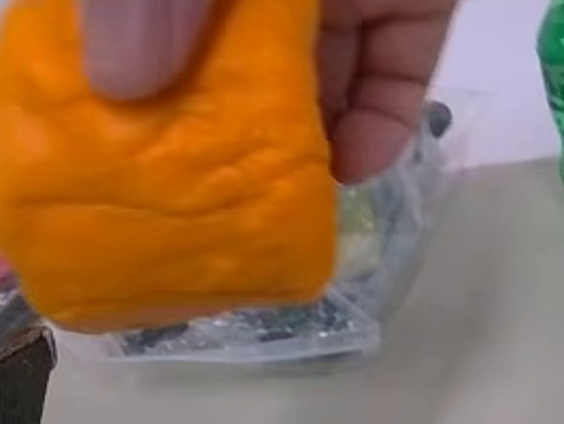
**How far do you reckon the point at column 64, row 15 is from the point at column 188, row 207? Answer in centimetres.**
3.5

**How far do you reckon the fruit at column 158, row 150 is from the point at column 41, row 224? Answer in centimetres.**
2.2

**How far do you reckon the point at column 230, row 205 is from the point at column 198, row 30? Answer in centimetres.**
2.6

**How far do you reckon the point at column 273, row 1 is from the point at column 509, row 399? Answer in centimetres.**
30.8

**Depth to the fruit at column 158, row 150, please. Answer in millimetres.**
127

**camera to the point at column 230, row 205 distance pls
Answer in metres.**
0.130

